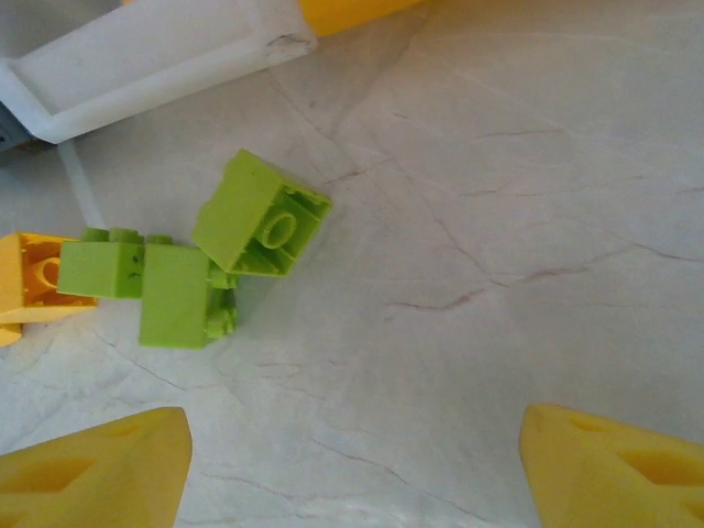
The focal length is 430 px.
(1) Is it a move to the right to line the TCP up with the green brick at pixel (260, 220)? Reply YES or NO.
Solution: NO
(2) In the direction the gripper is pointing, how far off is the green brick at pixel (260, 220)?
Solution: 46 millimeters
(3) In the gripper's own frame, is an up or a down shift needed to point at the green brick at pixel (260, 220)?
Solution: up
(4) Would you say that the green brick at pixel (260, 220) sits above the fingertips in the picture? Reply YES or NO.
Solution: YES
